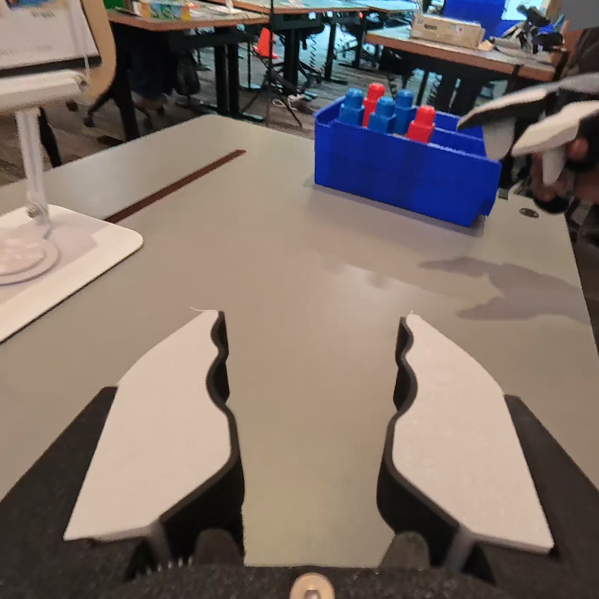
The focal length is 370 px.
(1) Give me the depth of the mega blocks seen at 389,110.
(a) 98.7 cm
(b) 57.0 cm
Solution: b
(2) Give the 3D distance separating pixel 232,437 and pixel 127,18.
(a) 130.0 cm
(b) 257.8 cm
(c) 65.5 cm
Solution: b
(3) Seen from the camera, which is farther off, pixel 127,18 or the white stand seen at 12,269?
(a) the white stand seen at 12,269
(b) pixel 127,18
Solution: b
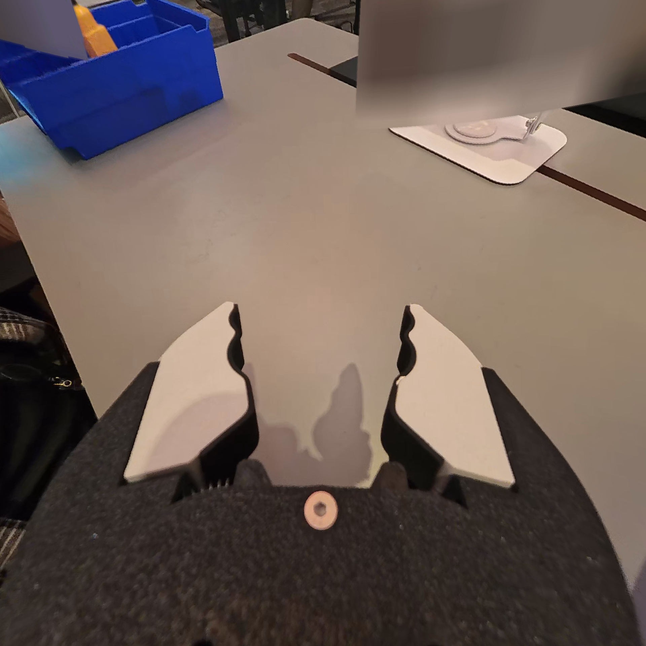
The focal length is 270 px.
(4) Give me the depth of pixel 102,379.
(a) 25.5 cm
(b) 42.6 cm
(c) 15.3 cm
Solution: a
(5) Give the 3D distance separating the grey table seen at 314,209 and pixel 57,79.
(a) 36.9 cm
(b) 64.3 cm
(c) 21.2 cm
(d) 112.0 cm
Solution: a
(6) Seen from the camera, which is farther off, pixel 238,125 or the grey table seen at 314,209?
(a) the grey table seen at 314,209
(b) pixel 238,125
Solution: b
